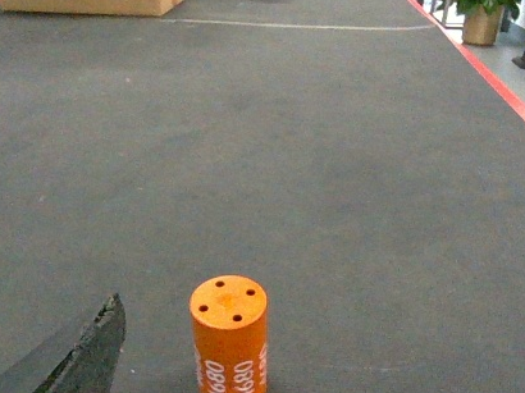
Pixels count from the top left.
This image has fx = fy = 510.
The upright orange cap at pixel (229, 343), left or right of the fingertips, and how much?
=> left 3.5 centimeters
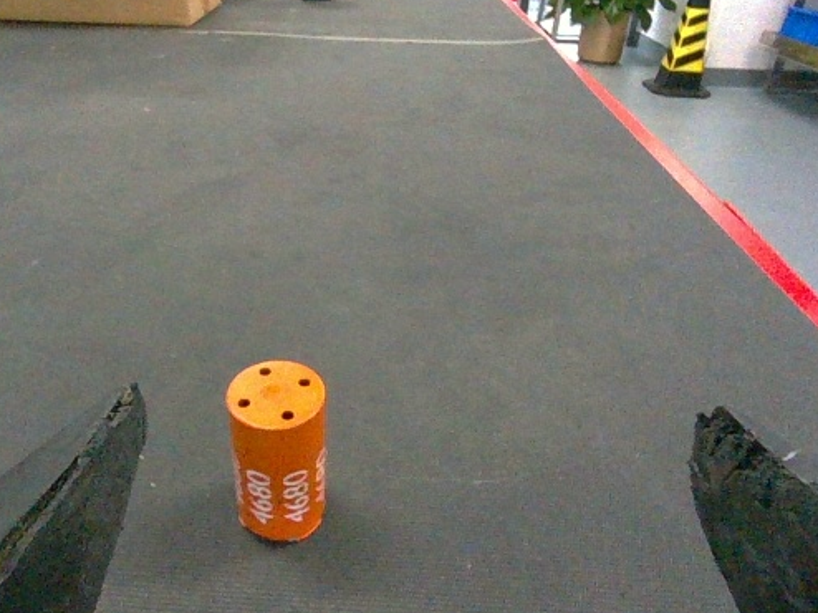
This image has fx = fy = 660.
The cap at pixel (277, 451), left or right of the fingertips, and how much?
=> left 3.7 centimeters
